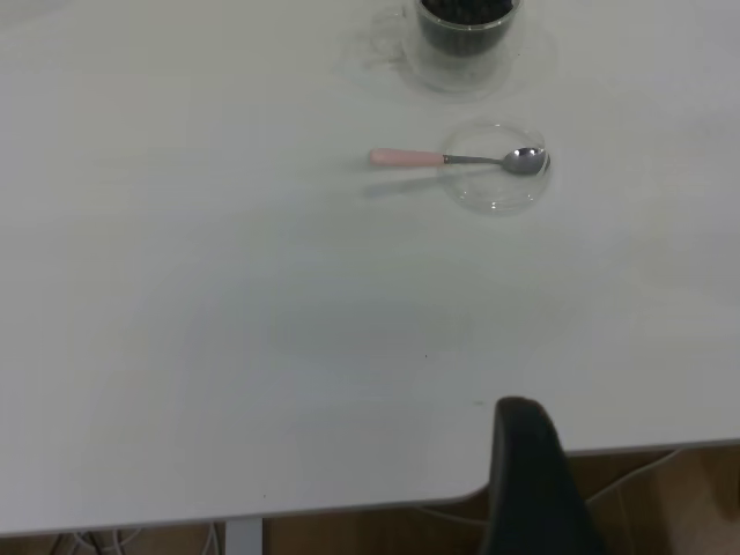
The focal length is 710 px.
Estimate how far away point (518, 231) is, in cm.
53.8
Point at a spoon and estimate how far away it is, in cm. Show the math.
Location: (527, 161)
Endpoints: (370, 161), (547, 161)
Size in the image = 547 − 370 = 177 px
Real size ≈ 13.9 cm
Depth = focal length × real size ÷ size in the image = 710 × 13.9 ÷ 177 = 55.8 cm
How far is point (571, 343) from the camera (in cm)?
49.8
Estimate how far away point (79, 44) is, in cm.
62.2
